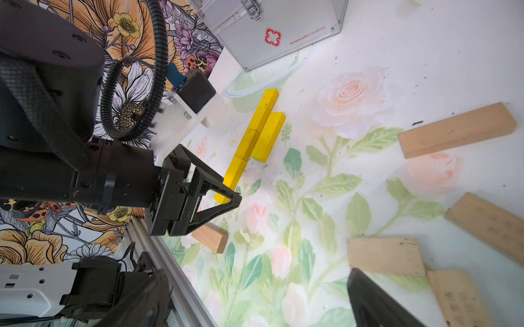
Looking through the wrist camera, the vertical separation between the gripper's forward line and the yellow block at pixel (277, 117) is 1.9cm up.
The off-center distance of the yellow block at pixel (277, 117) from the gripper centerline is 3.4cm to the right.
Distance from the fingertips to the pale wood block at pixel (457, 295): 16.7cm.
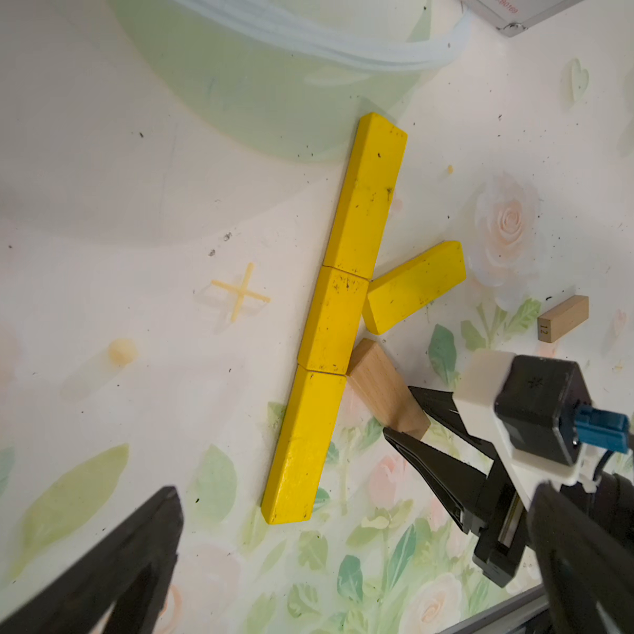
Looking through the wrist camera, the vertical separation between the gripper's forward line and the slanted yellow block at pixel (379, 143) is 7.3cm up.
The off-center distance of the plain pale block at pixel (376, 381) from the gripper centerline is 1.2cm to the right.
